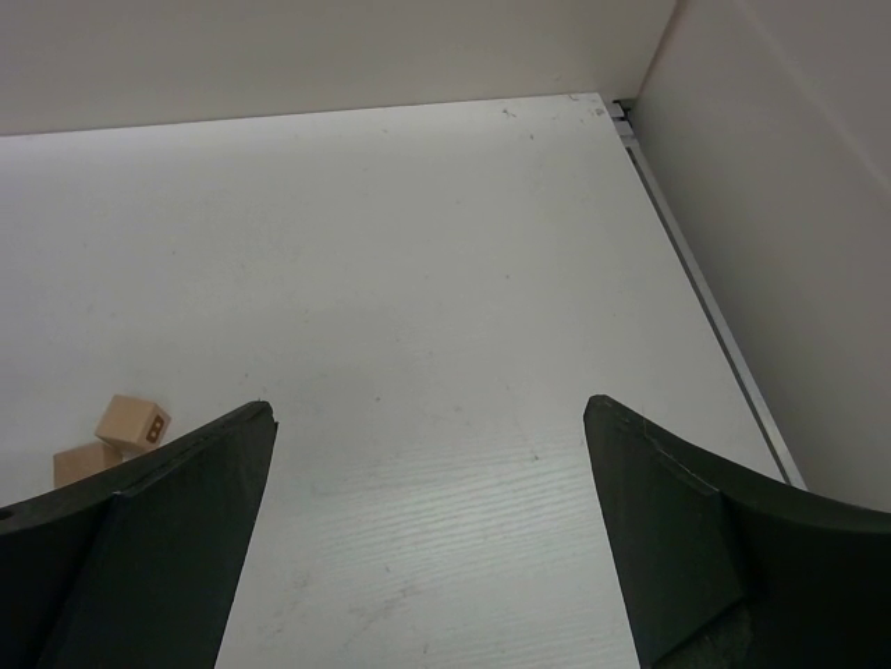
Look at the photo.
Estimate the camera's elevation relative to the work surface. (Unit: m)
0.384 metres.
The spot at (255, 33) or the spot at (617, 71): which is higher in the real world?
The spot at (255, 33).
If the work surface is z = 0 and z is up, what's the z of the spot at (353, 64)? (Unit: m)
0.054 metres.
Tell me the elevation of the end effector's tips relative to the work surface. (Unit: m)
0.244 metres.
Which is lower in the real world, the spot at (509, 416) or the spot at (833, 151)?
The spot at (509, 416).
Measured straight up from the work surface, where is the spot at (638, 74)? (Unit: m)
0.021 metres.
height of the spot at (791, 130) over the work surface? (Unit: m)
0.110 metres.
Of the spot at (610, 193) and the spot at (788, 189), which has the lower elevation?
The spot at (610, 193).
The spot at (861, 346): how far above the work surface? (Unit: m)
0.059 metres.
